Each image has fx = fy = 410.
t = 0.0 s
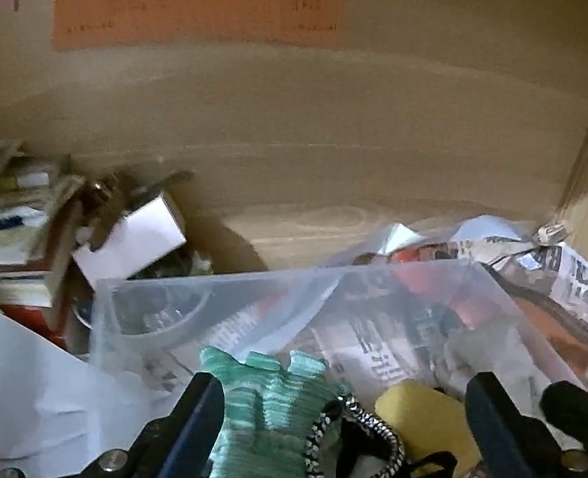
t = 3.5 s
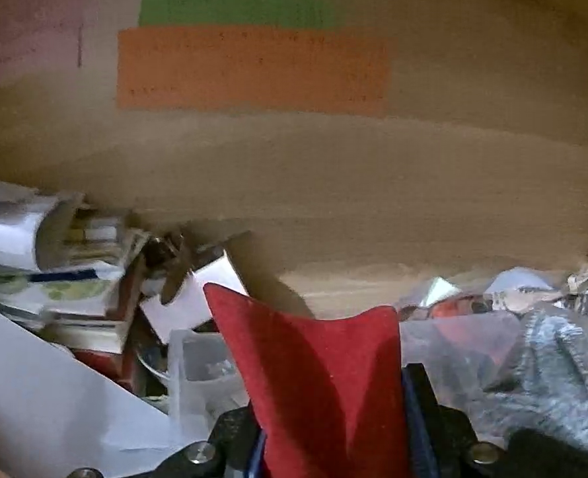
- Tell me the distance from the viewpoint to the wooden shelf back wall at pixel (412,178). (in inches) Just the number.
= 13.7
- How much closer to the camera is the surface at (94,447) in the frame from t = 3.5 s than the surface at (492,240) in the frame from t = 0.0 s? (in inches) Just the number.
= 8.7
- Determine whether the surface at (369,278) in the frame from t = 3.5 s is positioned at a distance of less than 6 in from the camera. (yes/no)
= No.
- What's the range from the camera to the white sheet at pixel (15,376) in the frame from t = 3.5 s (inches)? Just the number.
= 7.2
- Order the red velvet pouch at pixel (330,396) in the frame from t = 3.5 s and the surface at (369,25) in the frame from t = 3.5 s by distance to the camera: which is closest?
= red velvet pouch at pixel (330,396) in the frame from t = 3.5 s
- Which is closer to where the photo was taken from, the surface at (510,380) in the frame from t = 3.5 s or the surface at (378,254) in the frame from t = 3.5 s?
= surface at (510,380) in the frame from t = 3.5 s
